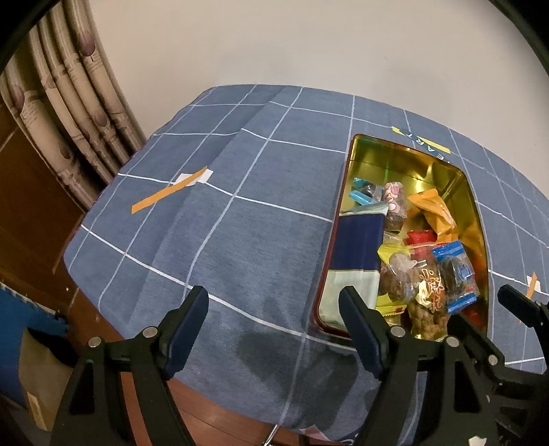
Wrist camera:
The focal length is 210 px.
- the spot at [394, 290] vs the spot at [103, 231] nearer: the spot at [394, 290]
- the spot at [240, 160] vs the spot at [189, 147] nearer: the spot at [240, 160]
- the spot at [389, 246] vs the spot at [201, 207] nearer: the spot at [389, 246]
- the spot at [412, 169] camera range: 10 inches
